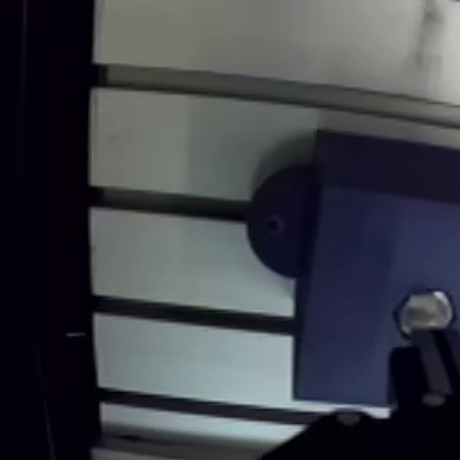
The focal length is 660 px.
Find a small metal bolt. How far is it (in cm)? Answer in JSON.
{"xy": [437, 309], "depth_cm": 19.8}
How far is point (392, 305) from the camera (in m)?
0.200
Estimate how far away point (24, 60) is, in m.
0.224
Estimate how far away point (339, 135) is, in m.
0.240
